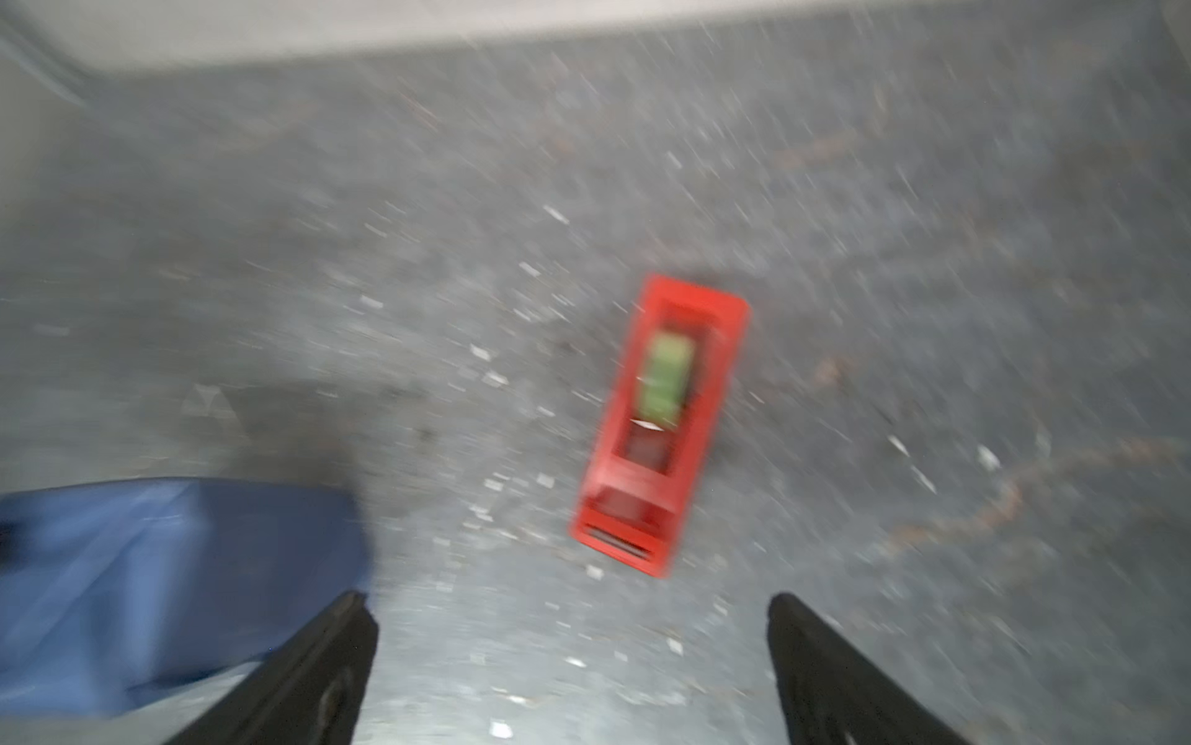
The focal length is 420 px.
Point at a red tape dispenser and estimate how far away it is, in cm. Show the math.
Pixel: (688, 321)
Edges: (607, 408), (709, 440)
Apparent span = √((709 - 607)² + (440 - 408)²) = 107 px
Real span ≈ 5.9 cm
Depth = focal length × real span / apparent span = 420 × 5.9 / 107 = 23.2 cm
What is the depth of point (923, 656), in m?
0.232
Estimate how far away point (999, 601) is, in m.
0.236
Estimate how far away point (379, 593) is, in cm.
28.0
